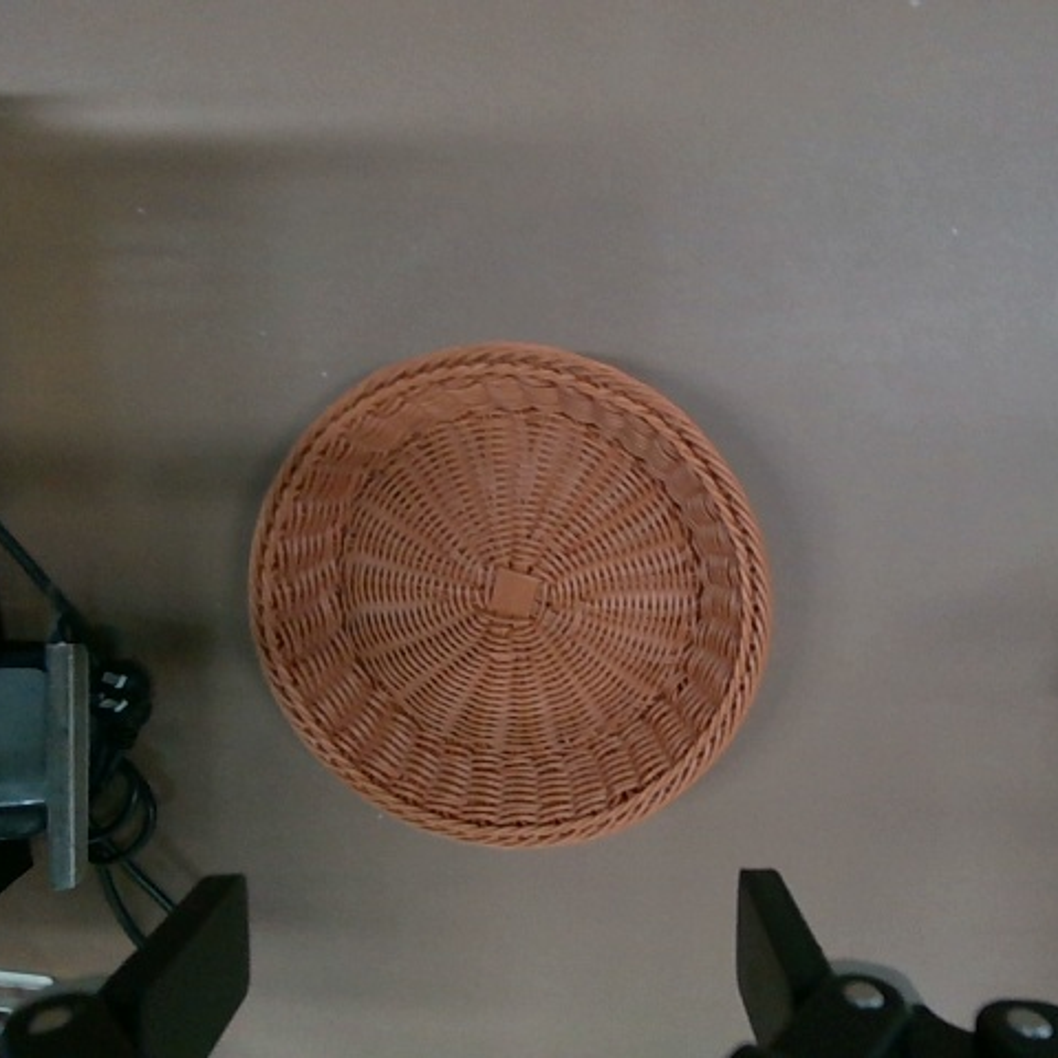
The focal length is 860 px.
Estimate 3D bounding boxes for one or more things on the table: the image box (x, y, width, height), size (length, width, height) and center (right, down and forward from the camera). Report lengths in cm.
round brown wicker basket: [251, 344, 520, 502]; [28.4, 28.1, 5.8]; [-0.9, 4.0, 50.7] cm

